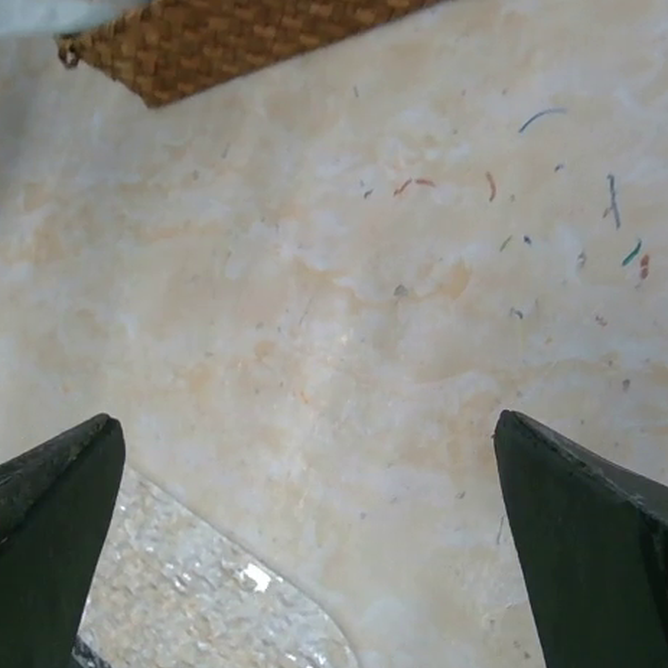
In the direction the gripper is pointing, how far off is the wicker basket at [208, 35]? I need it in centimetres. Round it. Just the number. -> 27
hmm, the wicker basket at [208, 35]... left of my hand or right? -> left
